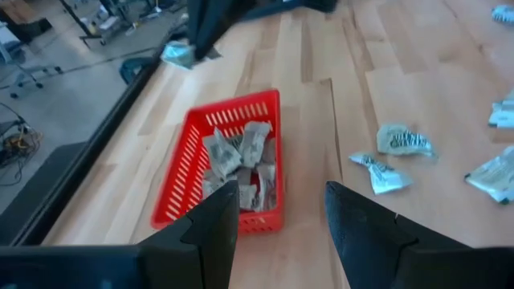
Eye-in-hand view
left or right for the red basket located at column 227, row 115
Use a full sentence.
Horizontally, the red basket located at column 227, row 115 is offset from the gripper to the left.

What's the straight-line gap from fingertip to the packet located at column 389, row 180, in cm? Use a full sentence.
The distance from the fingertips to the packet located at column 389, row 180 is 15.4 cm.

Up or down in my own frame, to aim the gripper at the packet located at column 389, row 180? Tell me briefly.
Move down.

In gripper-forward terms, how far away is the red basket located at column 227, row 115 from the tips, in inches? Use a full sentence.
Looking down the gripper's axis, the fingertips are behind the red basket located at column 227, row 115 by 8.1 in.

